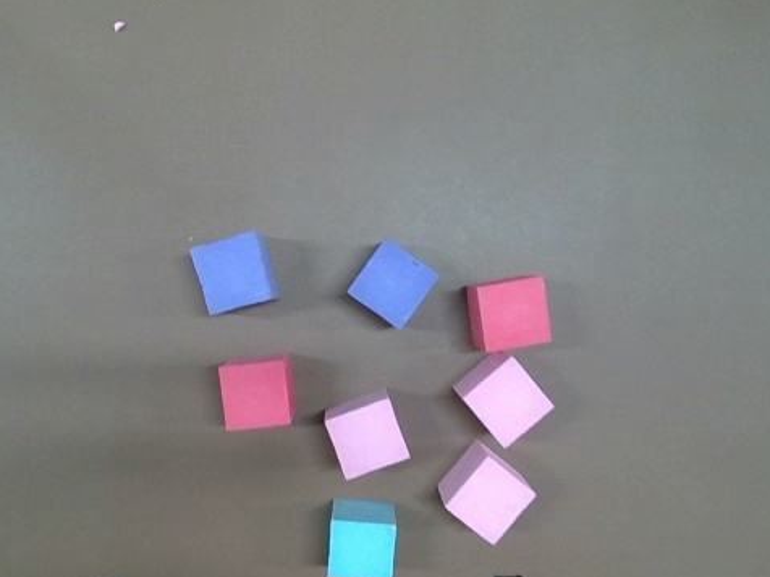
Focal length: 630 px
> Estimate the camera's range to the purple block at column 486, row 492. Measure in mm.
573 mm
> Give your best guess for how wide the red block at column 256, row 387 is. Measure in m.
0.064 m
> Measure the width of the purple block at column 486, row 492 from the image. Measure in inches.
3.0 in
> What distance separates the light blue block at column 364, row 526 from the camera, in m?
0.583 m
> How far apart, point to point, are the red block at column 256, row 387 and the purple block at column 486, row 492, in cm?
23.0 cm
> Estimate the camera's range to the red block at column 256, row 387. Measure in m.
0.562 m
